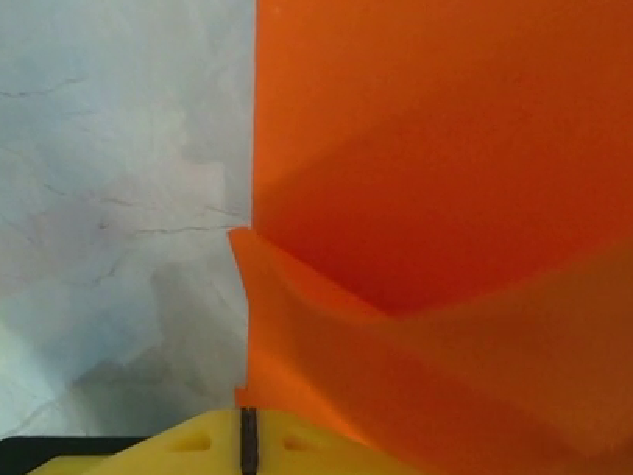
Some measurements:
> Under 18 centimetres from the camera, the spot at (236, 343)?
Yes.
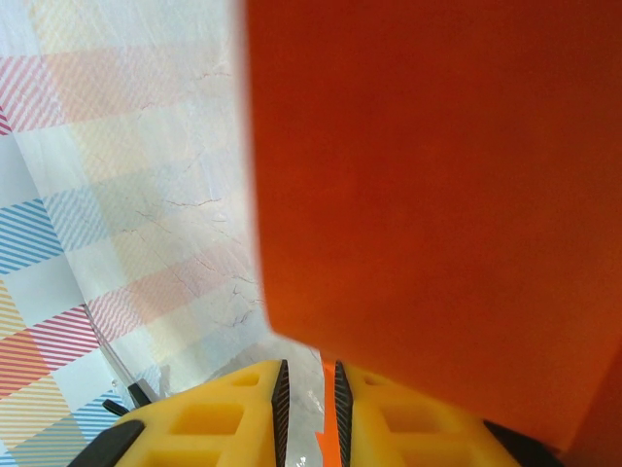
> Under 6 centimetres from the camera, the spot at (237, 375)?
No.
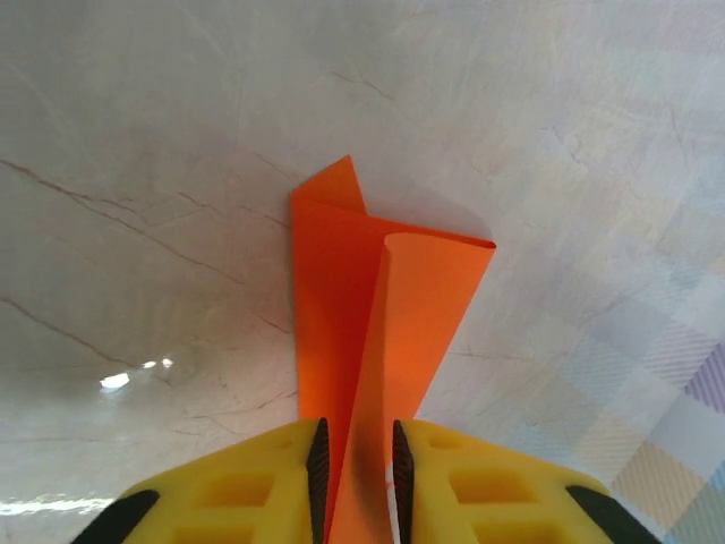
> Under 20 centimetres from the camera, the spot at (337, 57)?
Yes.
